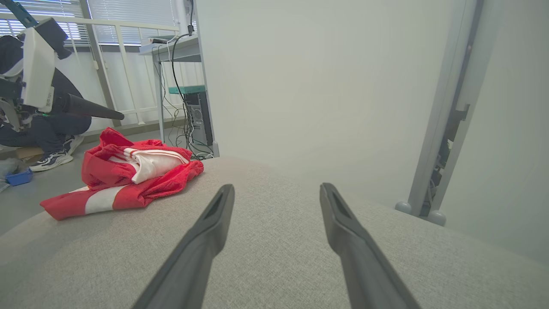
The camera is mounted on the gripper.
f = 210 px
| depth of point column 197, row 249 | 7.1 centimeters |
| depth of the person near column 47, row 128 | 142.4 centimeters |
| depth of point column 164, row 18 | 204.7 centimeters |
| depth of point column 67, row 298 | 19.2 centimeters |
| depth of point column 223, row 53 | 88.3 centimeters |
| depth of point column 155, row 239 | 25.7 centimeters |
